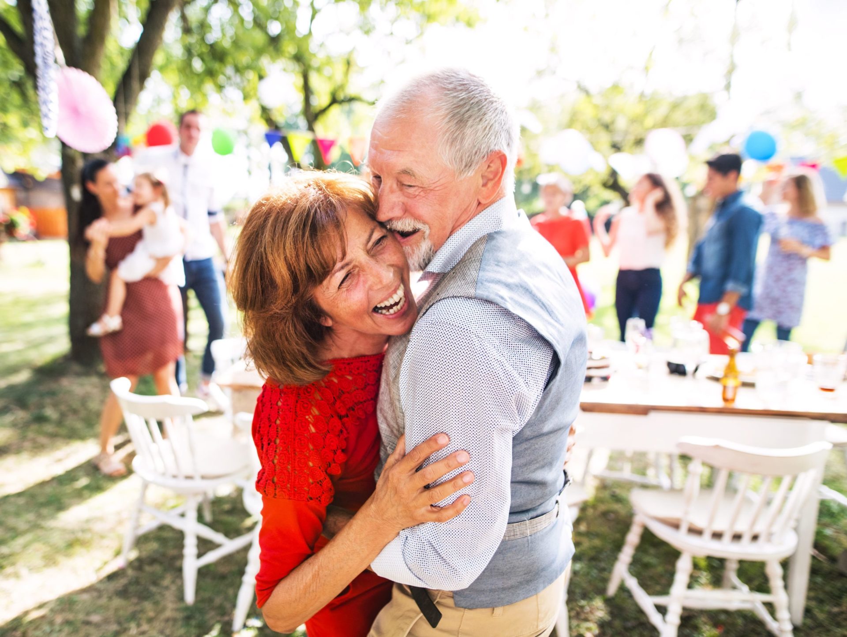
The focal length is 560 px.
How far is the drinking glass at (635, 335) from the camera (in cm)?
307.4
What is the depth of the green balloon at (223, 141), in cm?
568.0
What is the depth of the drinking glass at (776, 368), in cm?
259.0
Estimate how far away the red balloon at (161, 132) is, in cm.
555.5
